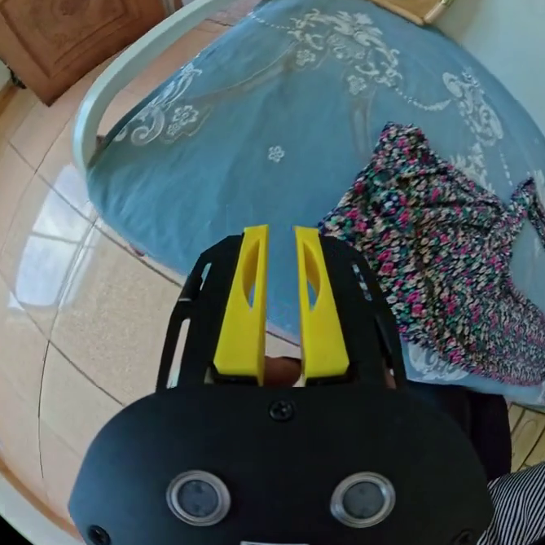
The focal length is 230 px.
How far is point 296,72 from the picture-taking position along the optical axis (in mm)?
283

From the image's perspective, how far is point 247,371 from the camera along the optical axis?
0.067m

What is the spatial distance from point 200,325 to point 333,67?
45.7 cm

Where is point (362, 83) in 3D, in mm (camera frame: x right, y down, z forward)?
(161, -334, 296)

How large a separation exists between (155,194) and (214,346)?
0.872ft

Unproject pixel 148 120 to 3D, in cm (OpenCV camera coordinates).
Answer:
(-18.6, -21.3, 25.5)

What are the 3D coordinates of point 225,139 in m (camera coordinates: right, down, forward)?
(-0.067, -0.178, 0.272)

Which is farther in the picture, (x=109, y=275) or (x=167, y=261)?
(x=109, y=275)

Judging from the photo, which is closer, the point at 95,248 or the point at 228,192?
the point at 228,192

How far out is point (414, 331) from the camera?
11.39 inches

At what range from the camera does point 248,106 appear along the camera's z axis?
0.902 feet

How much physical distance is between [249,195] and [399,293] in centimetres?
24.2

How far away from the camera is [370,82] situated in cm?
29.8

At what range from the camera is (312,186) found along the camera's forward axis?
286mm

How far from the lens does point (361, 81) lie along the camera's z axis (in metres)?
0.296

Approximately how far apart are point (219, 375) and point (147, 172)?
29.5cm

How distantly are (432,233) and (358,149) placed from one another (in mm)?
173

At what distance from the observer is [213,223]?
0.896 feet

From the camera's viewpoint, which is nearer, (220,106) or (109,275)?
(220,106)

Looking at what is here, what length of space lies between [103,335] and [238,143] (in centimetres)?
91.9

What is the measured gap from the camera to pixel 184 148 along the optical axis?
26.6 centimetres
